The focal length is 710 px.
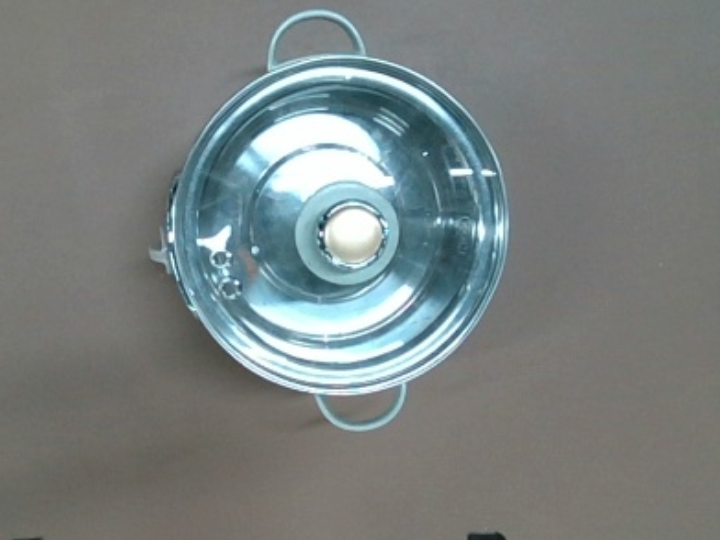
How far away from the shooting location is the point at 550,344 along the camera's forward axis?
67.9 cm

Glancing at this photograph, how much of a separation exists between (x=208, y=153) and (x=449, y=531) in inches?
16.73

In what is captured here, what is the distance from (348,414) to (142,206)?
0.263 metres

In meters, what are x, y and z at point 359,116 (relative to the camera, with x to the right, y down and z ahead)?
(-0.001, -0.117, 0.548)

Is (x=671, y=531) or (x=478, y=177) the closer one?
(x=478, y=177)

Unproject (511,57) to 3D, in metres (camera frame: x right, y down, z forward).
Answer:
(0.134, -0.189, 0.648)

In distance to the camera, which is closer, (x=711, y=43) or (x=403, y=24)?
(x=403, y=24)

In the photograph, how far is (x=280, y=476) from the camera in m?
0.652

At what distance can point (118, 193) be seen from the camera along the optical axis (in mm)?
607

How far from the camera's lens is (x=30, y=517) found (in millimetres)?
620

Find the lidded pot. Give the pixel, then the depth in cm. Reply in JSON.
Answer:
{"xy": [342, 250], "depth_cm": 45.9}

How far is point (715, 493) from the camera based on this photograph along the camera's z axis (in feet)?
2.365

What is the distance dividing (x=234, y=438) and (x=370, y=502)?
0.469 ft

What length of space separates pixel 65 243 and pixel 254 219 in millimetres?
178

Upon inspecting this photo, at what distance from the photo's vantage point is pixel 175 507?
2.098 feet

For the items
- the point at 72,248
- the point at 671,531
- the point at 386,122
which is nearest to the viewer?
the point at 386,122

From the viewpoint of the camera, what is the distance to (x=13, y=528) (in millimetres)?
618

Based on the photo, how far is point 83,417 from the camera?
0.619 metres
